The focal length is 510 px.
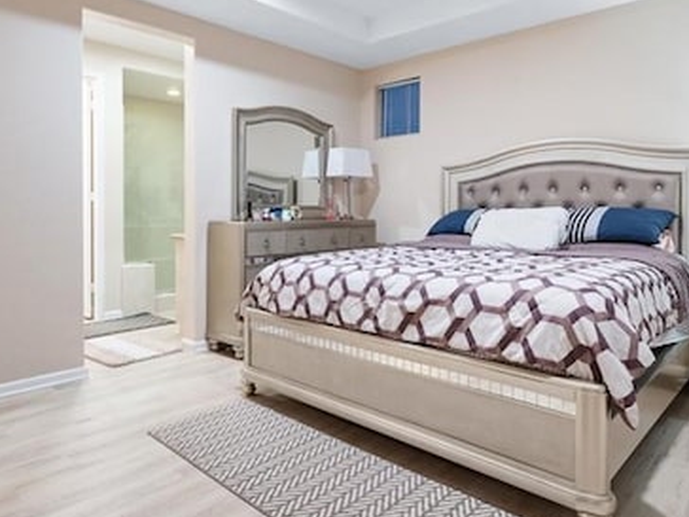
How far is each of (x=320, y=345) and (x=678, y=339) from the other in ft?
5.27

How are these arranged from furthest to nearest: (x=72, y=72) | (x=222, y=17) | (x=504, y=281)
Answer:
(x=222, y=17)
(x=72, y=72)
(x=504, y=281)

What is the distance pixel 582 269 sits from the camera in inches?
83.3

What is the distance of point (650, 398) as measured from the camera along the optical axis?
208 centimetres

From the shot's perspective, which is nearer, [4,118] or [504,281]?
[504,281]

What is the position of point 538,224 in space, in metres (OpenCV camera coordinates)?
(1.16, -0.21, 3.08)

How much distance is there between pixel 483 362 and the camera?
1801mm

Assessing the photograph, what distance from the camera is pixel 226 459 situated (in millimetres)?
2086

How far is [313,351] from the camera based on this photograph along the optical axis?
2.41 meters

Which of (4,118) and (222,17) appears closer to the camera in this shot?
(4,118)

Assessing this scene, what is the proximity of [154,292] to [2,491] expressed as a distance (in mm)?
3382

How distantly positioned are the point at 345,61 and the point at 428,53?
75cm

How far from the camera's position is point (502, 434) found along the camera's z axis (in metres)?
1.76

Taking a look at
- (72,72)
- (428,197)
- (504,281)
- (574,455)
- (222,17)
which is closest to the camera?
(574,455)

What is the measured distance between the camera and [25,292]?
283cm

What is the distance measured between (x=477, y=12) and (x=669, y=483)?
2.90 metres

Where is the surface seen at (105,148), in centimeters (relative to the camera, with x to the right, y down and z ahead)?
(-217, -100, 453)

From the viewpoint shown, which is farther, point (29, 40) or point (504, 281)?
point (29, 40)

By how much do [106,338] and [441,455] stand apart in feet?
10.0

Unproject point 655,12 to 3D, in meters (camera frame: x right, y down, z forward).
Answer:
(1.95, -1.55, 3.19)

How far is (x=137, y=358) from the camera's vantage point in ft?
11.3

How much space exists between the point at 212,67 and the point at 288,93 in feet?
2.39

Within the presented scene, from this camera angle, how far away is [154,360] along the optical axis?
3426 mm
